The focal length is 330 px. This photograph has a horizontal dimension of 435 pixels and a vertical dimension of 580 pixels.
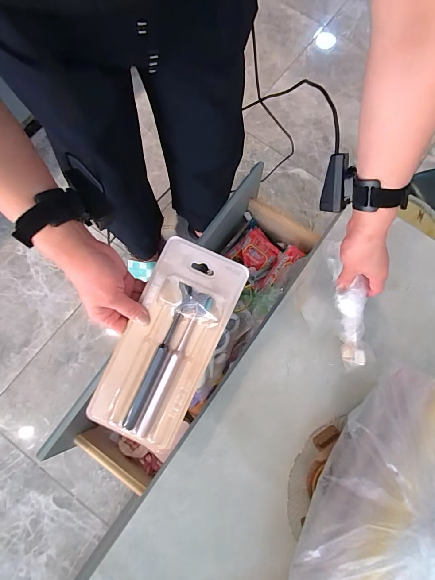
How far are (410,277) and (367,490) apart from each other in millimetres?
334

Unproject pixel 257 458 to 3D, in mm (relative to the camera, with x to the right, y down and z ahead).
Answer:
(55, 231, 452)

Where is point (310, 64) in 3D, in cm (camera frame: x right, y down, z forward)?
(35.0, -85.0, 124.0)

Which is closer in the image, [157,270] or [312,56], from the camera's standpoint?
[157,270]

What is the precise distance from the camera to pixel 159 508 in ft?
1.442

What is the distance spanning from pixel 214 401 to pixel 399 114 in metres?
0.405

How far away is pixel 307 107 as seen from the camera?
3.916ft

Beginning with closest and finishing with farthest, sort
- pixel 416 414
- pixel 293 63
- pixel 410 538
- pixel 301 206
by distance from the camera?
pixel 410 538
pixel 416 414
pixel 301 206
pixel 293 63

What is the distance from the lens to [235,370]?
492 mm

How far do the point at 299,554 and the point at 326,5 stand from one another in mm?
1800

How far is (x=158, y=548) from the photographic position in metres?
0.429

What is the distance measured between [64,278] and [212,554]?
0.843 m

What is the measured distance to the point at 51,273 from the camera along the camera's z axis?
1012mm

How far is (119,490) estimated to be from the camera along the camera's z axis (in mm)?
858

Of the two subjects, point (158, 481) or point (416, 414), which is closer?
point (416, 414)

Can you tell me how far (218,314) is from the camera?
0.390 meters

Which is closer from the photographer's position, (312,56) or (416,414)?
(416,414)

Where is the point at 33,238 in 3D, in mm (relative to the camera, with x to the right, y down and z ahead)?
(-187, -52, 332)

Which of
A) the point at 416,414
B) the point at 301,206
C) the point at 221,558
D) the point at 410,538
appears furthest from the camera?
the point at 301,206

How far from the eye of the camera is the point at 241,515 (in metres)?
0.442

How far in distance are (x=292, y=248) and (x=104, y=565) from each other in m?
0.593

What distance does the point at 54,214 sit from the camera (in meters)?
0.335

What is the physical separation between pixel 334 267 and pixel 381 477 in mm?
281
